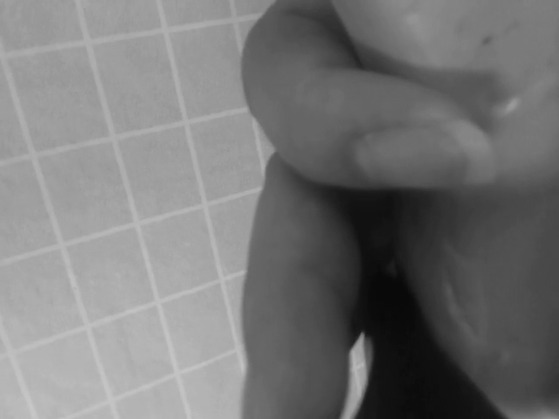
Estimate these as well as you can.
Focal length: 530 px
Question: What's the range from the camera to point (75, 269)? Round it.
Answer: 33 cm

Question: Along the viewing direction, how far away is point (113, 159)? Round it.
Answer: 34 cm

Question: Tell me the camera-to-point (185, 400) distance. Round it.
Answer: 37 cm

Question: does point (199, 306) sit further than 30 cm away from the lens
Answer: yes

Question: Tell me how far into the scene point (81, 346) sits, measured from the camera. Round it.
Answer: 34 cm

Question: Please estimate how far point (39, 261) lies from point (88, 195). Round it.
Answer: 5 cm

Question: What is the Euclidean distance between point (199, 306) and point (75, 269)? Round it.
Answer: 9 cm

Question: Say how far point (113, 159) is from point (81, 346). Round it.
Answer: 12 cm

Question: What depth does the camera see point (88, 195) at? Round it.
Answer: 33 cm

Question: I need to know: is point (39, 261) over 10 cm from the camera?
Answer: yes

